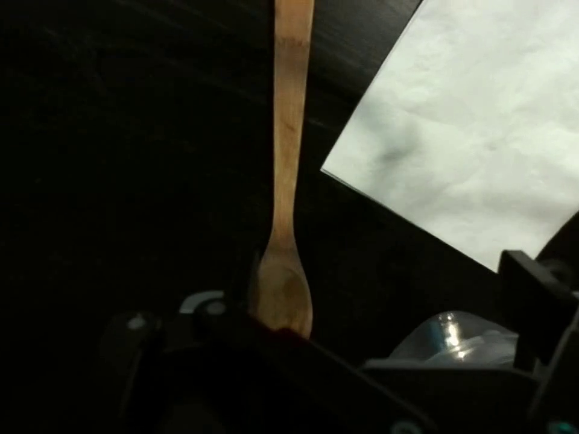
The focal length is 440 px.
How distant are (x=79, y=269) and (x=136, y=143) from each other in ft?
0.311

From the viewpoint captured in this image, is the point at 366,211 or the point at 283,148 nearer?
the point at 283,148

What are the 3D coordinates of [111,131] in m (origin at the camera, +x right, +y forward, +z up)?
(-0.106, 0.266, 0.051)

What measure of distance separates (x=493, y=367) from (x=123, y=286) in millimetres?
257

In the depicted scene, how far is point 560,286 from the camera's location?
12.9cm

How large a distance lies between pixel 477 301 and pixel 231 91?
0.224 metres

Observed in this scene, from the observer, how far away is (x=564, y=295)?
12.5 centimetres

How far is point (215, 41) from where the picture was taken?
0.253 metres

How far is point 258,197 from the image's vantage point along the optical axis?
0.932 feet

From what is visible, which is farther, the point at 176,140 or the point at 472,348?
the point at 176,140

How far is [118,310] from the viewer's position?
0.305 metres

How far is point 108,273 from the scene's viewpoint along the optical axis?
0.971 ft

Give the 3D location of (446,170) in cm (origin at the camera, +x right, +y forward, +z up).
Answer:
(10.0, 28.2, 3.0)

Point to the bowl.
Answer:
[452, 340]

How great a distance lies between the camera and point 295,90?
25.7cm

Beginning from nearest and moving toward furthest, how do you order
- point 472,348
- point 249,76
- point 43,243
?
point 472,348 → point 249,76 → point 43,243

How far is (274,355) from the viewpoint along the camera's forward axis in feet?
0.293

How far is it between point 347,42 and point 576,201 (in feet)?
0.611
